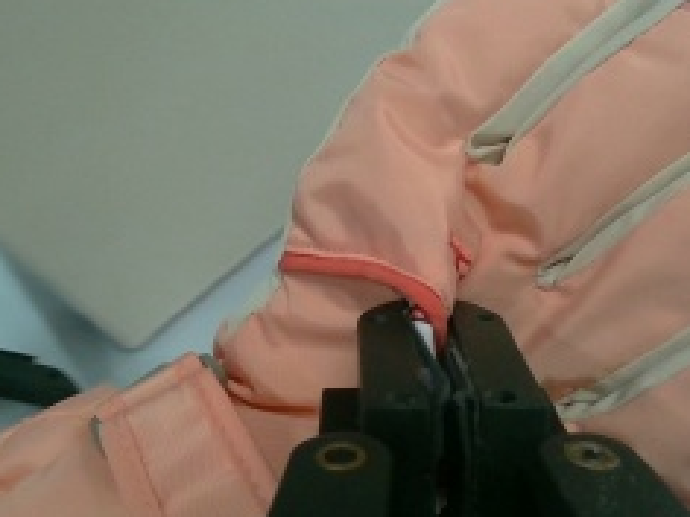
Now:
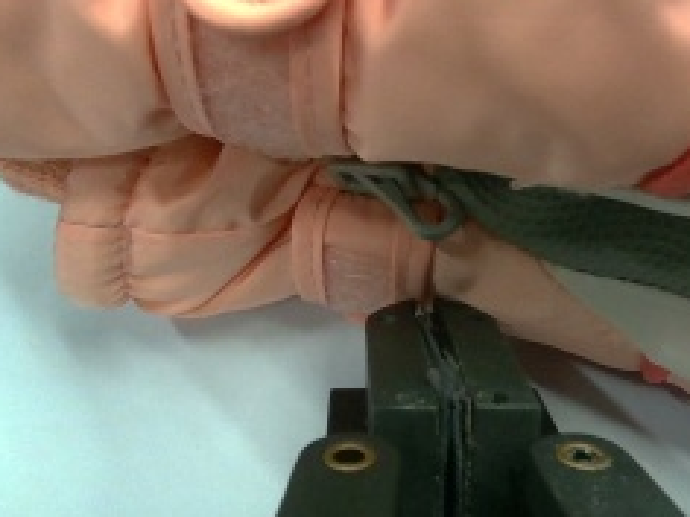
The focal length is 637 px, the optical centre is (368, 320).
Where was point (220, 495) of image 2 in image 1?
out of view
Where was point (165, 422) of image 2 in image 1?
out of view
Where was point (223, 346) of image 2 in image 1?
out of view
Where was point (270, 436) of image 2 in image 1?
out of view
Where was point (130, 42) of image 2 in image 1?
moved
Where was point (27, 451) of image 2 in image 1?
out of view
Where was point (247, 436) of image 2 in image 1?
out of view
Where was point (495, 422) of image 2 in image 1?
on the gripper
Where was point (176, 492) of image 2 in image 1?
out of view
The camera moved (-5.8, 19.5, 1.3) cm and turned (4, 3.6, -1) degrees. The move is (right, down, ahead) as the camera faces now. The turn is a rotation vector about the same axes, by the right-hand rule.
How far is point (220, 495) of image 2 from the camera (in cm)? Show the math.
Same point in image 1: out of view, so can't triangulate
Depth by eye ≈ 11.1 cm
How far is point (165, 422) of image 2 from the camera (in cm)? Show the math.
Same point in image 1: out of view, so can't triangulate
Depth by eye ≈ 12.0 cm
